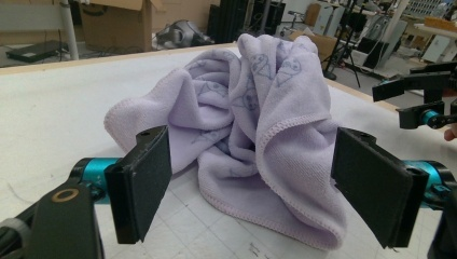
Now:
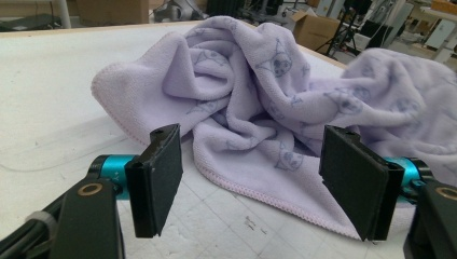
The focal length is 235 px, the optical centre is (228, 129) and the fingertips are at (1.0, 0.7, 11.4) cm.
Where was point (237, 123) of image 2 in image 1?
[239, 151]
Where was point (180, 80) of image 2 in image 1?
[186, 112]
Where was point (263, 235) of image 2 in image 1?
out of view
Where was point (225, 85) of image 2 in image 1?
[227, 116]
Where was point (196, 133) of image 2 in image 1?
[201, 161]
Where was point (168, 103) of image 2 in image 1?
[175, 133]
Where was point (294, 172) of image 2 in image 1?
[295, 196]
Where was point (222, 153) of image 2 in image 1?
[226, 181]
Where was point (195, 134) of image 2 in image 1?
[200, 163]
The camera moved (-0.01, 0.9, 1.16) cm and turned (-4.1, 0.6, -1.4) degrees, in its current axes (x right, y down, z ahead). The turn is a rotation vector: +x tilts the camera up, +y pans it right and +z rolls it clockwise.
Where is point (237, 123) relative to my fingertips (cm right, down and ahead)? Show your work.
Match in image 1: (239, 151)
Lens distortion: small
Without the rotation = (239, 151) rotated by (4.1, -0.6, 1.4) degrees = (236, 134)
Disparity in y = 134 − 123 = 11 px
Pixels from centre = 134 − 129 = 5 px
Depth = (focal length × move down − pixels from centre × move ahead) / disparity = (235 × 0.9 − 5 × 1.16) / 11 = (211.5 − 5.8) / 11 = 205.7 / 11 = 18.7 cm
Right of the camera = (x − centre x) × depth / focal length = (237 − 228) × 18.7 / 235 = 0.7 cm
Down from the camera = (y − centre y) × depth / focal length = (123 − 129) × 18.7 / 235 = -0.5 cm
From the fingertips = (right, down, depth) − fingertips = (0.7, -0.5, 18.7) − (1.0, 0.7, 11.4) = (-0.3, -1.2, 7.3) cm
Between the fingers? no
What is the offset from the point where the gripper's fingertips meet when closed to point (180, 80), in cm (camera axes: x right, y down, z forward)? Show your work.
Match in image 1: (186, 112)
Lens distortion: small
Without the rotation = (186, 112) rotated by (4.1, -0.6, 1.4) degrees = (184, 94)
Disparity in y = 94 − 80 = 14 px
Pixels from centre = 94 − 129 = -35 px
Depth = (focal length × move down − pixels from centre × move ahead) / disparity = (235 × 0.9 − (-35) × 1.16) / 14 = (211.5 − (-40.6)) / 14 = 252.1 / 14 = 18.0 cm
Right of the camera = (x − centre x) × depth / focal length = (180 − 228) × 18.0 / 235 = -3.7 cm
Down from the camera = (y − centre y) × depth / focal length = (80 − 129) × 18.0 / 235 = -3.8 cm
From the fingertips = (right, down, depth) − fingertips = (-3.7, -3.8, 18.0) − (1.0, 0.7, 11.4) = (-4.7, -4.5, 6.6) cm
Between the fingers? no
